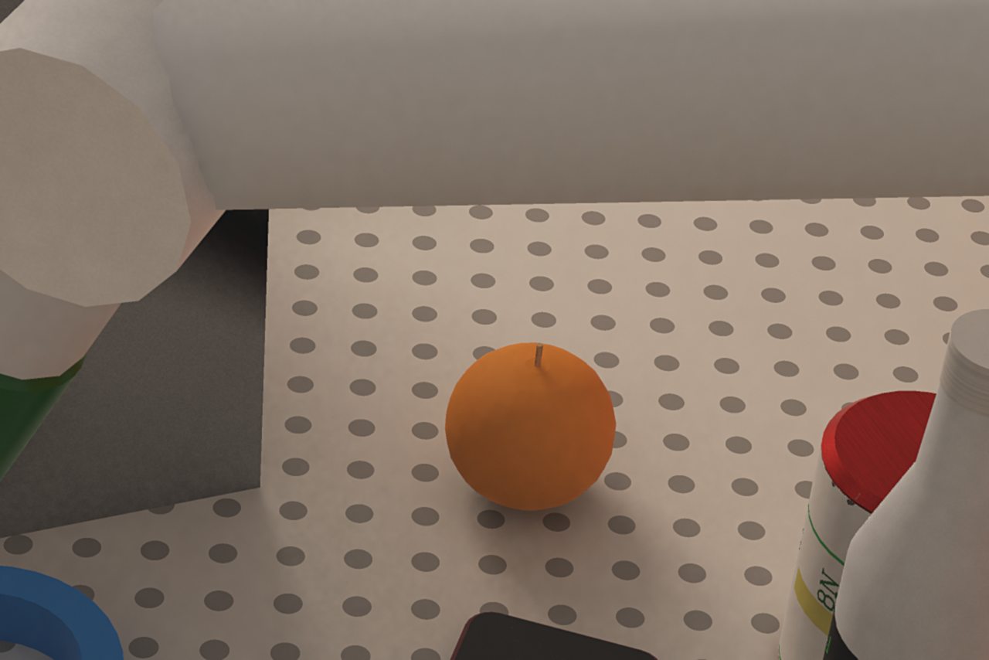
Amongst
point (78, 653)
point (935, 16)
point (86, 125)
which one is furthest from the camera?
point (78, 653)

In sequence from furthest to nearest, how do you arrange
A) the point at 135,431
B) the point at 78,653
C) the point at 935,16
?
the point at 135,431, the point at 78,653, the point at 935,16

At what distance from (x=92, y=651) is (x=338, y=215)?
31.5cm

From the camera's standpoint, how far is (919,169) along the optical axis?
481mm

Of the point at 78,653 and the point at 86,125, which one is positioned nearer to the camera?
the point at 86,125

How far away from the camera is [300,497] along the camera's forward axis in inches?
39.86

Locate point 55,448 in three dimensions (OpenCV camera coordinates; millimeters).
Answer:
(-165, 45, 963)

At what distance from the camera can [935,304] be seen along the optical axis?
1147 mm

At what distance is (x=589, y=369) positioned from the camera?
1002mm

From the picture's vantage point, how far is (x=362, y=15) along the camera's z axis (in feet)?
1.757

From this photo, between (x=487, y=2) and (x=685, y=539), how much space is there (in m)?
0.518

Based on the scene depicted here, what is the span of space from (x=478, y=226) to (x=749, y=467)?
192mm

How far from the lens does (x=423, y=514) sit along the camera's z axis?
1010 millimetres

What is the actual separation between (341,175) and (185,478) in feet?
1.543

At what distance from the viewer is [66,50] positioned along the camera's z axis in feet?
1.800

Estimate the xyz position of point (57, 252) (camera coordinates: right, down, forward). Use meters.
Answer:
(-0.099, -0.018, 0.578)

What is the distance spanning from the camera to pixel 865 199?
1.207 meters

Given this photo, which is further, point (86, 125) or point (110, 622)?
point (110, 622)

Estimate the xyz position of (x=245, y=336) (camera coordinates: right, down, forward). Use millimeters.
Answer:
(-94, 2, 964)

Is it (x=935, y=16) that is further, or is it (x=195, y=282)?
(x=195, y=282)

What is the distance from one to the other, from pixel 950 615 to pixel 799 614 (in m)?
0.154

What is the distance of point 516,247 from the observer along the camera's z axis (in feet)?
3.789

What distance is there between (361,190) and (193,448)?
45.7 centimetres
